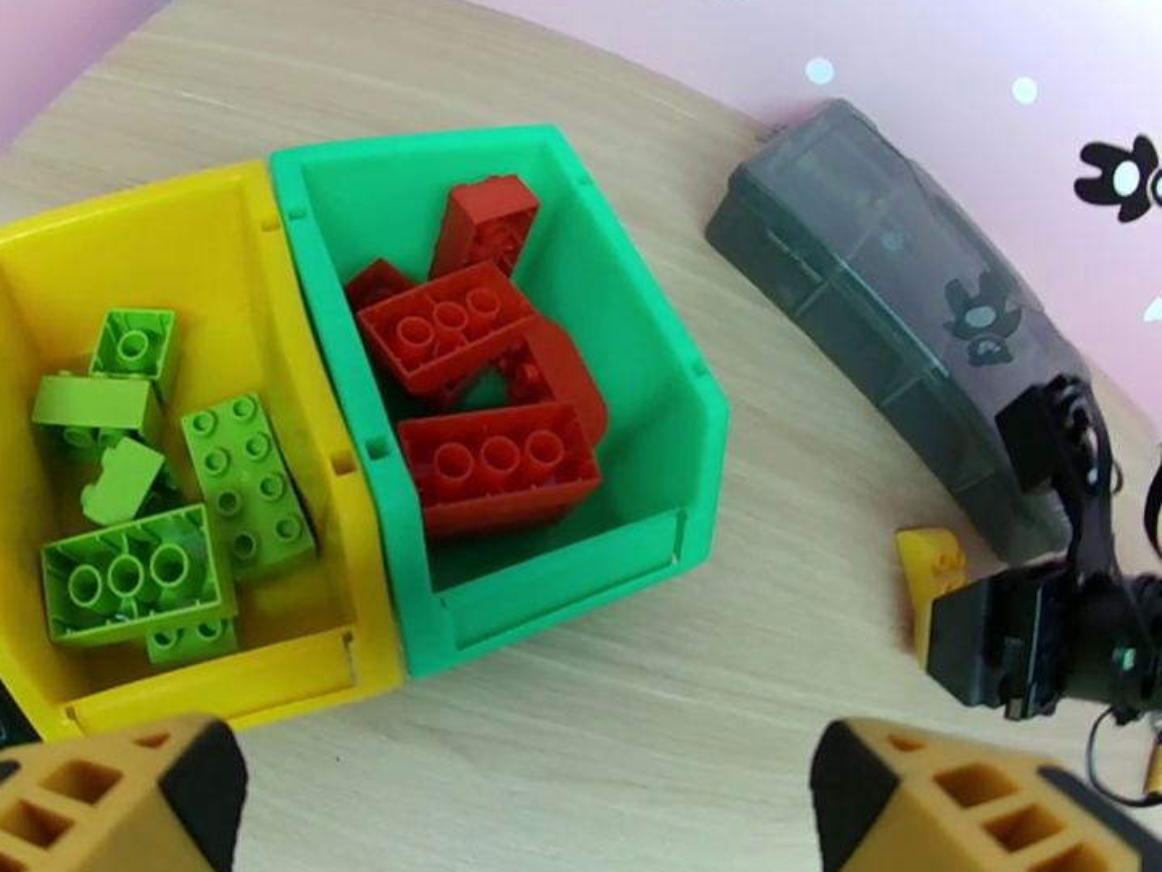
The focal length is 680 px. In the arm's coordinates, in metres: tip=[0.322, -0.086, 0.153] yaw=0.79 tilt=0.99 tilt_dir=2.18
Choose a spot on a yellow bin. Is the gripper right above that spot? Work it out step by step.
Yellow bin: at (195, 220)
Where the gripper would land: (410, 759)
Offset right in the image ≈ -0.102 m
Offset up in the image ≈ 0.167 m
Image right, in the arm's axes = (cos(yaw), sin(yaw)) = (cos(0.79), sin(0.79)) = (0.704, 0.710)
Image up, in the arm's axes = (-sin(yaw), cos(yaw)) = (-0.710, 0.704)
Move = offset right × image right + offset up × image up = -0.102 × (0.704, 0.710) + 0.167 × (-0.710, 0.704) = (-0.190, 0.045) m
Goal = tip + move = (0.322, -0.086) + (-0.190, 0.045) = (0.132, -0.041) m
Length of the move = √((-0.190)² + 0.045²) = 0.195 m
Lined up (within 0.02 m)? 0.195 ≥ 0.02, so no
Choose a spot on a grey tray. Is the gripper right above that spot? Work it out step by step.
Grey tray: at (872, 268)
Where the gripper would land: (410, 759)
Offset right in the image ≈ 0.215 m
Offset up in the image ≈ 0.229 m
Image right, in the arm's axes = (cos(yaw), sin(yaw)) = (cos(0.79), sin(0.79)) = (0.704, 0.710)
Image up, in the arm's axes = (-sin(yaw), cos(yaw)) = (-0.710, 0.704)
Move = offset right × image right + offset up × image up = 0.215 × (0.704, 0.710) + 0.229 × (-0.710, 0.704) = (-0.011, 0.314) m
Goal = tip + move = (0.322, -0.086) + (-0.011, 0.314) = (0.311, 0.228) m
Length of the move = √((-0.011)² + 0.314²) = 0.314 m
Lined up (within 0.02 m)? 0.314 ≥ 0.02, so no
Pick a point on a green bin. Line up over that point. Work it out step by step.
Green bin: at (647, 413)
Where the gripper would land: (410, 759)
Offset right in the image ≈ 0.072 m
Offset up in the image ≈ 0.122 m
Image right, in the arm's axes = (cos(yaw), sin(yaw)) = (cos(0.79), sin(0.79)) = (0.704, 0.710)
Image up, in the arm's axes = (-sin(yaw), cos(yaw)) = (-0.710, 0.704)
Move = offset right × image right + offset up × image up = 0.072 × (0.704, 0.710) + 0.122 × (-0.710, 0.704) = (-0.036, 0.137) m
Goal = tip + move = (0.322, -0.086) + (-0.036, 0.137) = (0.286, 0.051) m
Length of the move = √((-0.036)² + 0.137²) = 0.142 m
Already lined up (within 0.02 m)? 0.142 ≥ 0.02, so no
